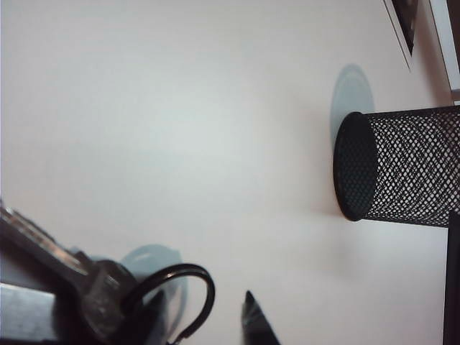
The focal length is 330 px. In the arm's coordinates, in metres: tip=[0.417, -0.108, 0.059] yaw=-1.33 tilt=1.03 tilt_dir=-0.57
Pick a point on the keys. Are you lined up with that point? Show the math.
Keys: pixel (90, 298)
Going straight down, the gripper lands at: (164, 293)
Gap right in the image ≈ -0.021 m
Gap up in the image ≈ 0.001 m
Image right, in the arm's axes = (cos(yaw), sin(yaw)) = (cos(-1.33), sin(-1.33)) = (0.238, -0.971)
Image up, in the arm's axes = (-sin(yaw), cos(yaw)) = (0.971, 0.238)
Move = gap right * image right + gap up * image up = -0.021 * (0.238, -0.971) + 0.001 * (0.971, 0.238) = (-0.004, 0.021) m
Goal = tip + move = (0.417, -0.108) + (-0.004, 0.021) = (0.413, -0.087) m
Distance to move = sqrt((-0.004)^2 + 0.021^2) = 0.021 m
Lined up (within 0.02 m)? 0.021 >= 0.02, so no
